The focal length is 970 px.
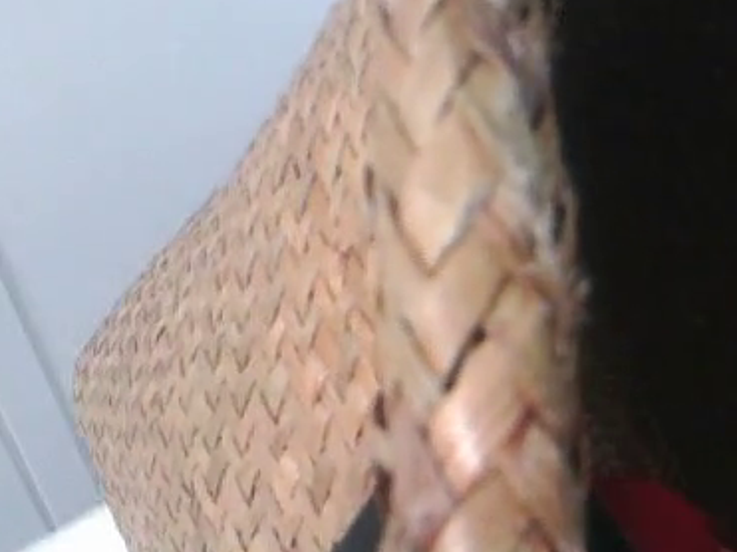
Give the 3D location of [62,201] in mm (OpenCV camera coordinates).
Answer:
(-251, -62, 845)

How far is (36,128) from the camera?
830 mm

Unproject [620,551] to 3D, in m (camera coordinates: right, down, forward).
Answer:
(0.024, 0.026, 0.090)

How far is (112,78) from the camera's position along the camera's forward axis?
85.5 cm

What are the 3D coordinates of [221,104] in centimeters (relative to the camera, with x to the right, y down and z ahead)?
(-13.2, -15.6, 90.6)

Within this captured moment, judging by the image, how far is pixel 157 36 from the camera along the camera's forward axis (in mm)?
870

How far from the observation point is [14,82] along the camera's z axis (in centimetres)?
82.3

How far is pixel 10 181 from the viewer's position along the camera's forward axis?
82.3 centimetres

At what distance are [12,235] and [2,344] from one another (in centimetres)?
10.7

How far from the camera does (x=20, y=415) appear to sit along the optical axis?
763mm

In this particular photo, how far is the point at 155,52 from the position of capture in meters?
0.87

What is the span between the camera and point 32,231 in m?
0.83

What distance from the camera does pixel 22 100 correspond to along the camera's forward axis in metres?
0.82
